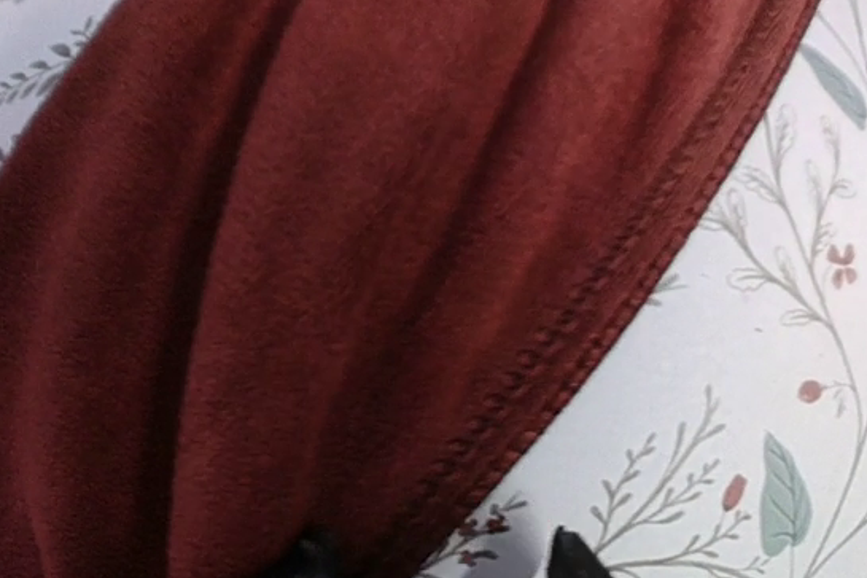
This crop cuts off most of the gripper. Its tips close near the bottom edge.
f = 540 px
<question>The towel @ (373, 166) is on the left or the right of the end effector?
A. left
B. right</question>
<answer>A</answer>
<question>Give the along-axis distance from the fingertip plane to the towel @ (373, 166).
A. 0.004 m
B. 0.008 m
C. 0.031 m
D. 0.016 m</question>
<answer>C</answer>
